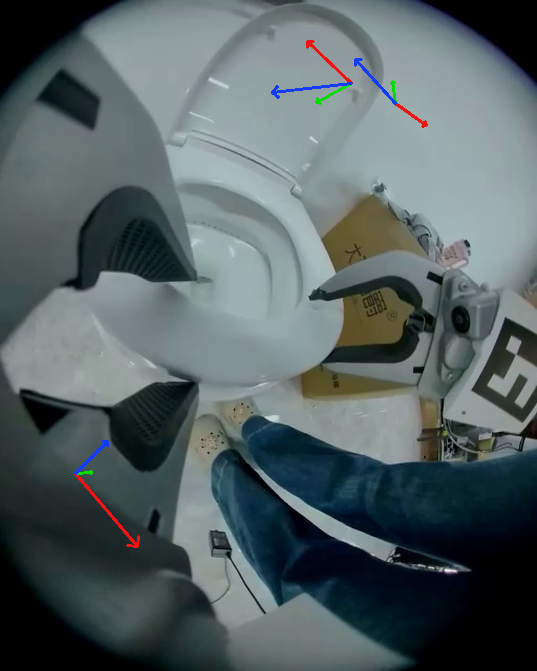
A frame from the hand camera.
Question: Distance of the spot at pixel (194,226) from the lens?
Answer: 33.9 cm

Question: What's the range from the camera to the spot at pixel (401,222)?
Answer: 40.8 cm

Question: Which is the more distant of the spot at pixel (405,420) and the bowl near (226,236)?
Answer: the spot at pixel (405,420)

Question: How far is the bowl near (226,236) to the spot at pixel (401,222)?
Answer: 62.1 cm

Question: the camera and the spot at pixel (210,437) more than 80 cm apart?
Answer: no

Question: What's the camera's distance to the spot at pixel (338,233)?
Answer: 66.6 cm

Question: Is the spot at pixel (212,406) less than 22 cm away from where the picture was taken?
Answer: no

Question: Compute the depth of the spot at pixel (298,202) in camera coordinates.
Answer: 35.0 cm

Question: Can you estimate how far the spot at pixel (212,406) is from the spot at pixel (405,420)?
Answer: 175.3 cm

